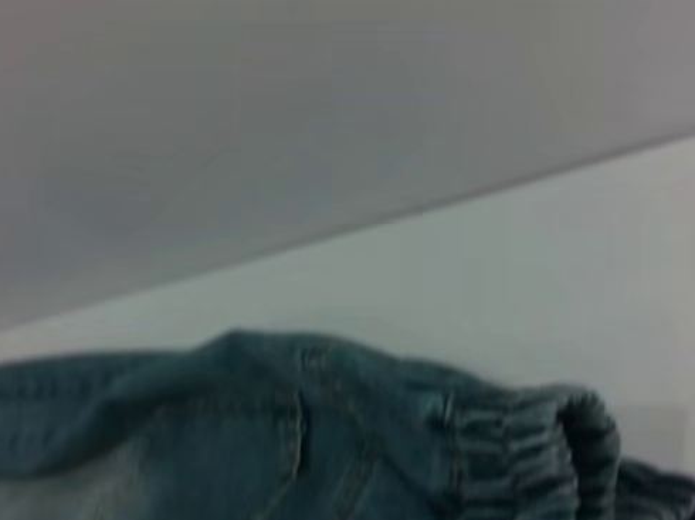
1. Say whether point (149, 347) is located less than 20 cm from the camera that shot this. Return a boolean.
false
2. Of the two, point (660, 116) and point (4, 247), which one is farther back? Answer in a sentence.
My answer is point (4, 247).
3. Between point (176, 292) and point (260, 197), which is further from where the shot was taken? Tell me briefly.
Farther: point (176, 292)
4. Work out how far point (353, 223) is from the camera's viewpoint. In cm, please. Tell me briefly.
Approximately 47.0 cm.
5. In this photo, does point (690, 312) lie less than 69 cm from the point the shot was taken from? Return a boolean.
true
